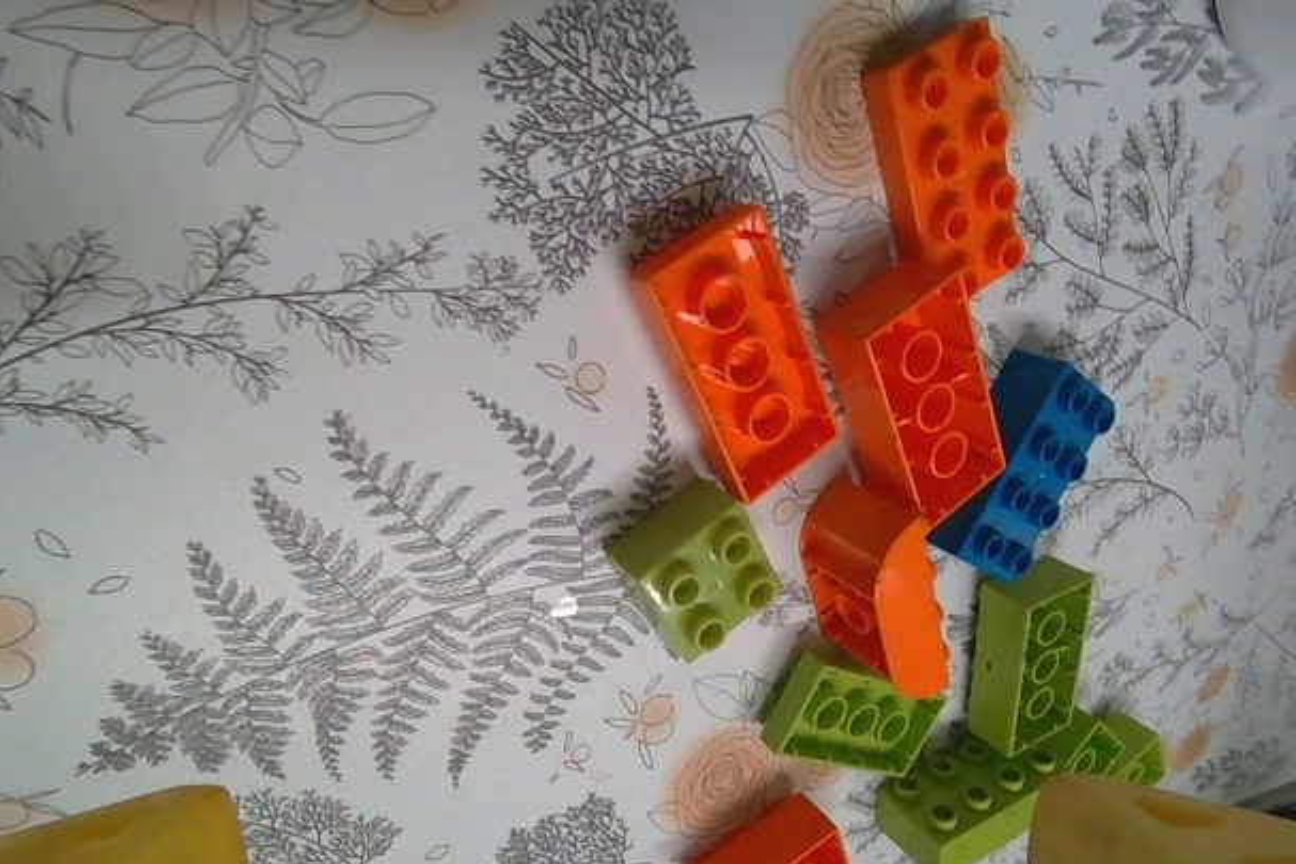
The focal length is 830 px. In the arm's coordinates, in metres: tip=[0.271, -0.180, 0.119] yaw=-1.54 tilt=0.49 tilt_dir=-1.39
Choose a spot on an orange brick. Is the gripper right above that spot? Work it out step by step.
Orange brick: at (720, 293)
Going straight down, the gripper lands at: (401, 515)
Error right in the image ≈ 0.074 m
Error up in the image ≈ 0.044 m
Image right, in the arm's axes = (cos(yaw), sin(yaw)) = (cos(-1.54), sin(-1.54)) = (0.031, -1.000)
Image up, in the arm's axes = (-sin(yaw), cos(yaw)) = (1.000, 0.031)
Move = error right × image right + error up × image up = 0.074 × (0.031, -1.000) + 0.044 × (1.000, 0.031) = (0.046, -0.073) m
Goal = tip + move = (0.271, -0.180) + (0.046, -0.073) = (0.317, -0.253) m
Length of the move = √(0.046² + (-0.073)²) = 0.086 m
Lined up (within 0.02 m)? 0.086 ≥ 0.02, so no
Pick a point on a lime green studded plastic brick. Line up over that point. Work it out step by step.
Lime green studded plastic brick: at (701, 570)
Going straight down, the gripper lands at: (401, 515)
Error right in the image ≈ 0.064 m
Error up in the image ≈ -0.020 m
Image right, in the arm's axes = (cos(yaw), sin(yaw)) = (cos(-1.54), sin(-1.54)) = (0.031, -1.000)
Image up, in the arm's axes = (-sin(yaw), cos(yaw)) = (1.000, 0.031)
Move = error right × image right + error up × image up = 0.064 × (0.031, -1.000) + (-0.020) × (1.000, 0.031) = (-0.018, -0.065) m
Goal = tip + move = (0.271, -0.180) + (-0.018, -0.065) = (0.253, -0.245) m
Length of the move = √((-0.018)² + (-0.065)²) = 0.067 m
Already lined up (within 0.02 m)? 0.067 ≥ 0.02, so no
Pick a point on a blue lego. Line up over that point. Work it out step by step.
Blue lego: at (1051, 410)
Going straight down, the gripper lands at: (401, 515)
Error right in the image ≈ 0.182 m
Error up in the image ≈ 0.004 m
Image right, in the arm's axes = (cos(yaw), sin(yaw)) = (cos(-1.54), sin(-1.54)) = (0.031, -1.000)
Image up, in the arm's axes = (-sin(yaw), cos(yaw)) = (1.000, 0.031)
Move = error right × image right + error up × image up = 0.182 × (0.031, -1.000) + 0.004 × (1.000, 0.031) = (0.010, -0.182) m
Goal = tip + move = (0.271, -0.180) + (0.010, -0.182) = (0.281, -0.362) m
Length of the move = √(0.010² + (-0.182)²) = 0.182 m
Already lined up (within 0.02 m)? 0.182 ≥ 0.02, so no
